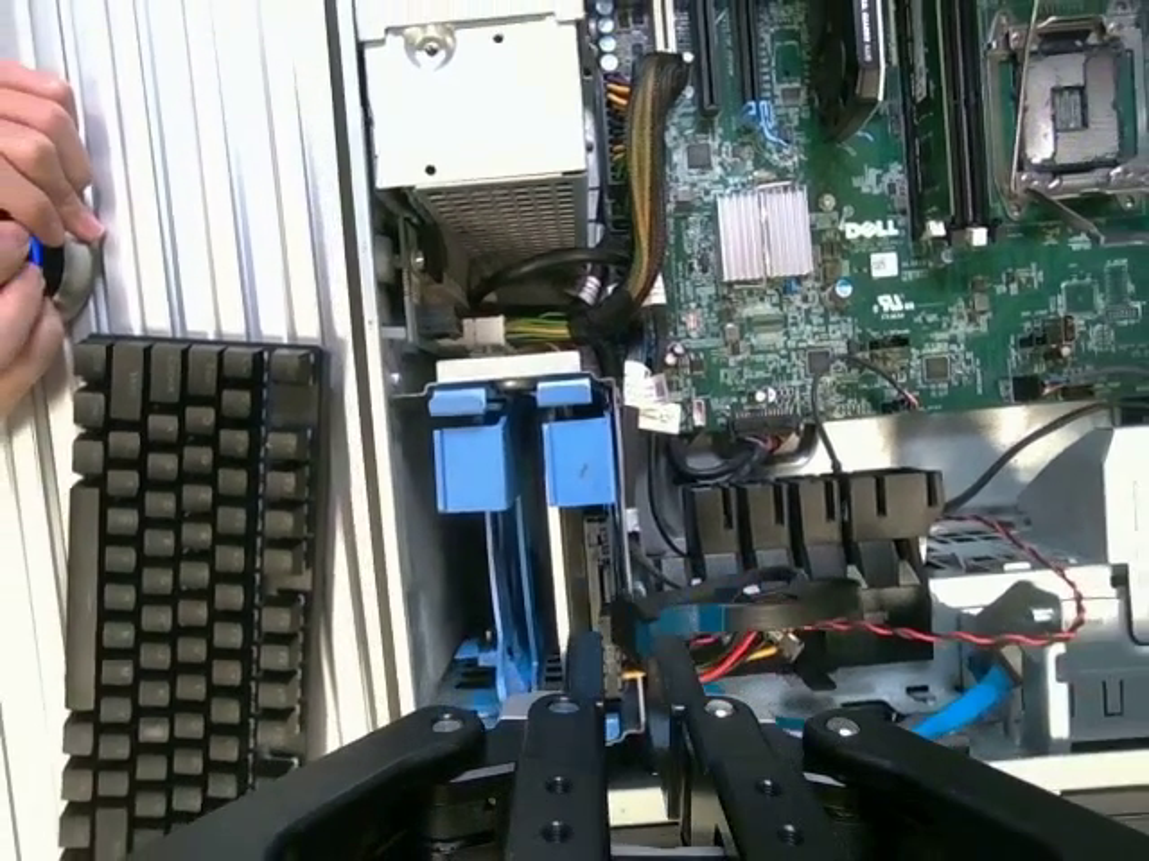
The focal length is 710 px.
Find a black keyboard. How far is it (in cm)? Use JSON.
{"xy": [189, 594], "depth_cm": 35.3}
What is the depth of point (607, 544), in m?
0.226
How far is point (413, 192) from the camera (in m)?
0.214
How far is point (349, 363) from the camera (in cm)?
38.1
